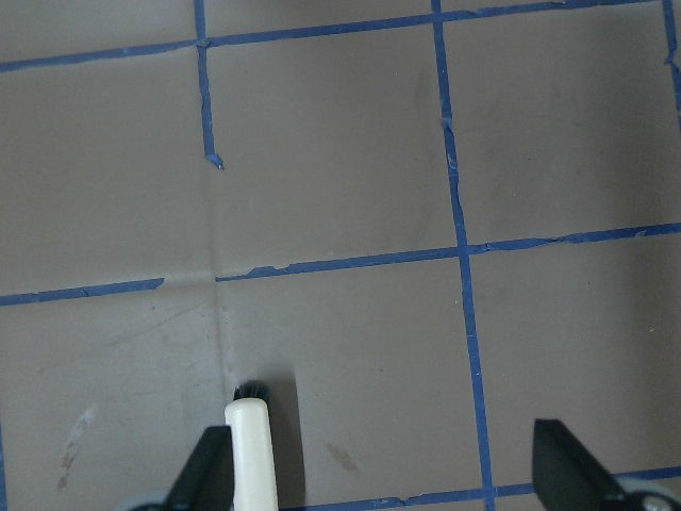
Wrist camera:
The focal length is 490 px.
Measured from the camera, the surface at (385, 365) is 0.50 metres away.
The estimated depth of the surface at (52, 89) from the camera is 0.51 metres.
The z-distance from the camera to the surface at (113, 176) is 0.51 metres.
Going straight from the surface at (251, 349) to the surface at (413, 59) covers 0.34 metres.
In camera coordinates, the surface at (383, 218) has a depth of 0.50 metres.
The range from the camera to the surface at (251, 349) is 0.50 metres.
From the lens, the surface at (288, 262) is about 0.50 metres away.
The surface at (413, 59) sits 0.51 metres from the camera.
